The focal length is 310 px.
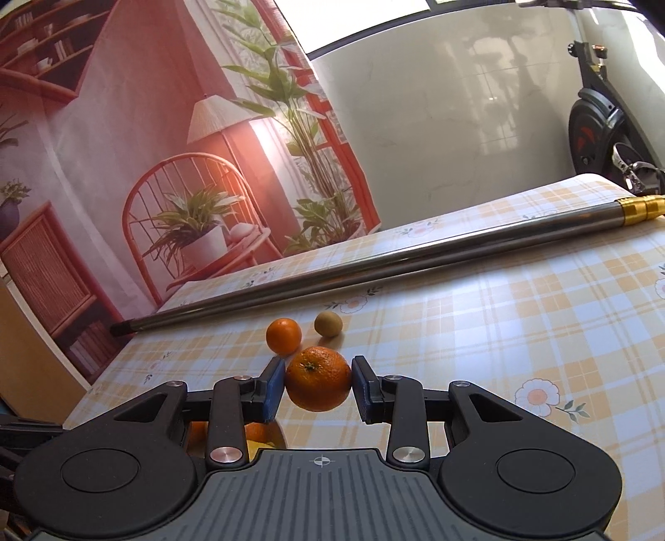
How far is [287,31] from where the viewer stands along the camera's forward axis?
89.8 centimetres

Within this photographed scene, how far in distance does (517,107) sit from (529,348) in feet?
4.378

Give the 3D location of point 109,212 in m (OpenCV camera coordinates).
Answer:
(-0.552, -0.208, 0.671)

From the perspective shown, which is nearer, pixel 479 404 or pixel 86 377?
pixel 479 404

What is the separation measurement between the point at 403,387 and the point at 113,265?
0.838 meters

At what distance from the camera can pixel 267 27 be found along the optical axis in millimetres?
845

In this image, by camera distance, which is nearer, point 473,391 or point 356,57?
point 473,391

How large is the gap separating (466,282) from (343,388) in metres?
0.208

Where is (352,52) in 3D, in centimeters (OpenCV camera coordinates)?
(14.5, -101.4, 102.9)

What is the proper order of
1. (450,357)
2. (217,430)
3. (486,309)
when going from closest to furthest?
(217,430)
(450,357)
(486,309)

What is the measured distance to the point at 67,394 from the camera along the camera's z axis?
35.23 inches

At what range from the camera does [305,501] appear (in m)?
0.044

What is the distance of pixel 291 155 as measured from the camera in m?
0.999

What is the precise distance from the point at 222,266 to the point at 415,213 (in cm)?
91.5

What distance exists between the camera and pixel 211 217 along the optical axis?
85.9 centimetres

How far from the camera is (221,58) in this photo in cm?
77.4

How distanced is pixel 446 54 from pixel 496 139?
42.8cm

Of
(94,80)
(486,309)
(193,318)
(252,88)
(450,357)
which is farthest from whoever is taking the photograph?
(252,88)

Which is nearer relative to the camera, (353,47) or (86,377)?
(86,377)

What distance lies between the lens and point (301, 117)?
3.288 ft

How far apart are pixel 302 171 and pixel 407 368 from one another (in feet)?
3.102

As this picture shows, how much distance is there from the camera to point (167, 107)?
710 mm

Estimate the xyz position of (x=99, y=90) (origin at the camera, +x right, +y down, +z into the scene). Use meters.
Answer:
(-0.617, -0.565, 0.569)
